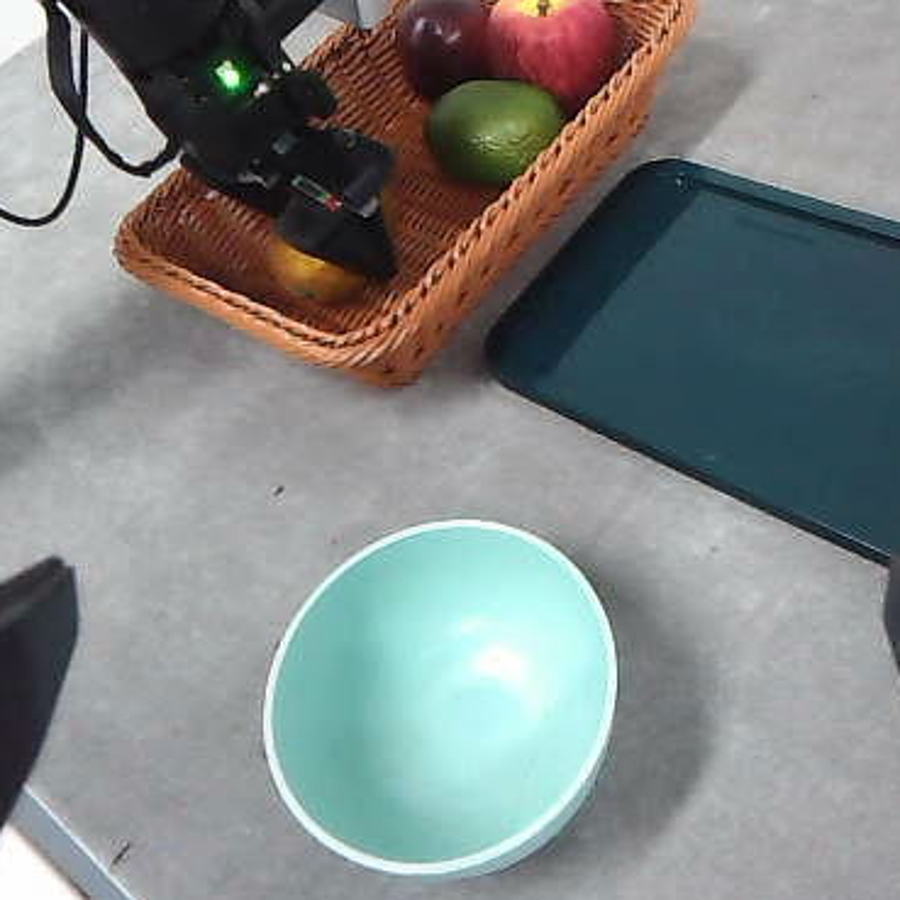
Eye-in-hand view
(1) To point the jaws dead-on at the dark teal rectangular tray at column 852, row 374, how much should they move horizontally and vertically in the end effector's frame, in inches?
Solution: right: 6.2 inches, down: 4.6 inches
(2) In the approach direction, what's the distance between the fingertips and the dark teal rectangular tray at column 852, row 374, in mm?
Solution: 322 millimeters
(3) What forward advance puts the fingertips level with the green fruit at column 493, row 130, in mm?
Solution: 443 millimeters
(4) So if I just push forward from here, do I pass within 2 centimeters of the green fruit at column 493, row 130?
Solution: no
